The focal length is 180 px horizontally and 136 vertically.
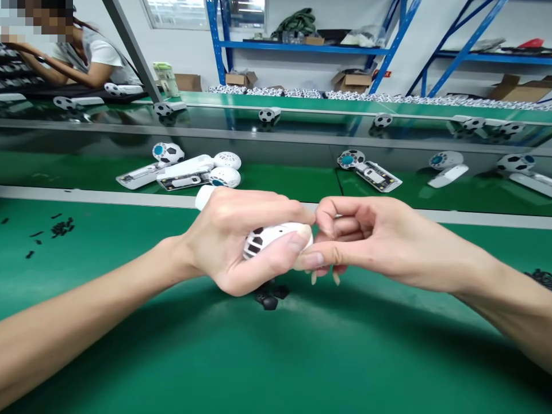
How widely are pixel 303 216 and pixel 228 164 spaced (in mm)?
334

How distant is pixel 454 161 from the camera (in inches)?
18.29

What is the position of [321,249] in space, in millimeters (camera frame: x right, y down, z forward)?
(31, 38, 124)

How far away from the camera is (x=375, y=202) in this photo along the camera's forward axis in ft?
0.44

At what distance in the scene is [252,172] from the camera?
0.50 metres

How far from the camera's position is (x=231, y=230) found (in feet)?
0.34

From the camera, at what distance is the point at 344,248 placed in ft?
0.41

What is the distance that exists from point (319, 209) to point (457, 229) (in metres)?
0.35

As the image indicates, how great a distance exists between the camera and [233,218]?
0.10 m

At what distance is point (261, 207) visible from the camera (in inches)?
4.34

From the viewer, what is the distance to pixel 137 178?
0.37 metres

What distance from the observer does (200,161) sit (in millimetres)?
388

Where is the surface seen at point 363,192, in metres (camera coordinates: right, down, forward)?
(0.229, -0.050, 0.471)

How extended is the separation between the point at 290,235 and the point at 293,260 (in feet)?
0.06

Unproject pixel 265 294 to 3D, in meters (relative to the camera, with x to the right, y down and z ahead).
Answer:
(-0.013, 0.147, 0.231)
